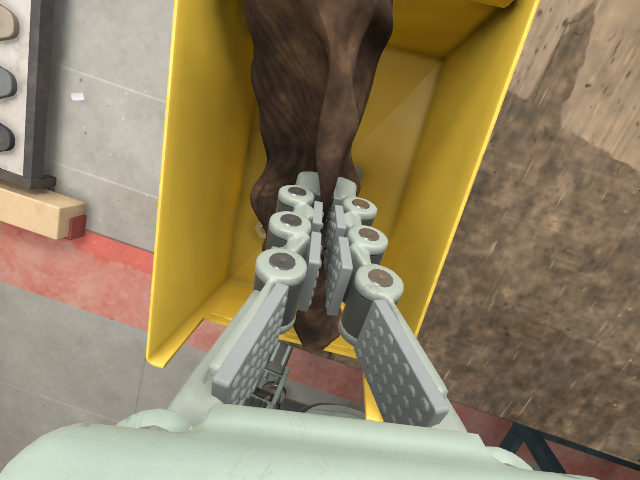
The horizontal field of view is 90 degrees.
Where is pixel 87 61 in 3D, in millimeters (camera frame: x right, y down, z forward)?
(-653, -501, 901)

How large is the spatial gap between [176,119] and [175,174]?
2.8 cm

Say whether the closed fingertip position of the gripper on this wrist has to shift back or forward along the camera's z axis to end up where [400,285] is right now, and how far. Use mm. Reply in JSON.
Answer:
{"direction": "back", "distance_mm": 54}

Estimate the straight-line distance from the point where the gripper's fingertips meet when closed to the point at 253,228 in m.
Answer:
0.16

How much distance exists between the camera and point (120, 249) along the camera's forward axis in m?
1.05

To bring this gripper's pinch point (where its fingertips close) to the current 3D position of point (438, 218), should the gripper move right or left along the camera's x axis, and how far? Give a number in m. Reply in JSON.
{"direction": "right", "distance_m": 0.064}

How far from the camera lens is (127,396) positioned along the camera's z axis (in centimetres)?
122.2

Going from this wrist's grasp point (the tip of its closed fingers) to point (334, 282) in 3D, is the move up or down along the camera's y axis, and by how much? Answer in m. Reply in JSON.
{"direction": "down", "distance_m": 0.027}

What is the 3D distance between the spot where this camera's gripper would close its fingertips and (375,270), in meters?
0.06

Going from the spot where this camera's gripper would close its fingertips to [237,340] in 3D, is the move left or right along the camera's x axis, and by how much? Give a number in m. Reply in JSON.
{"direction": "left", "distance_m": 0.019}

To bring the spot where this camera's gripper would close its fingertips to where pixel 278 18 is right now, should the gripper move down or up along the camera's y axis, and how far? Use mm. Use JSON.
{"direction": "up", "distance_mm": 77}

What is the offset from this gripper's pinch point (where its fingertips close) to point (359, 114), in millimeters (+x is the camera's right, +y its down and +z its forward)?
(18, -50, 13)

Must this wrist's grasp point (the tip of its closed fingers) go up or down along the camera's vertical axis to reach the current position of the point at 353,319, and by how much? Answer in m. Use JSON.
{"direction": "down", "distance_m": 0.038}

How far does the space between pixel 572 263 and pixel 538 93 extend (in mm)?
147

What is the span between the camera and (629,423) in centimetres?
31.8

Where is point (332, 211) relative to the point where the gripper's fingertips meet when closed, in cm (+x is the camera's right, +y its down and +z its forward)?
(0.4, 0.1, -0.7)

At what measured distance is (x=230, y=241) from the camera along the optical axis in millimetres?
290

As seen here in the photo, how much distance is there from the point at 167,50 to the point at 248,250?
2.805 ft

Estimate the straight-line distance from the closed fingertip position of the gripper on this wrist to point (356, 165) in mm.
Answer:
133

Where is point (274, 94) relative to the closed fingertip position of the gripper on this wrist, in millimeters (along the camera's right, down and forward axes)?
(-24, -57, 6)
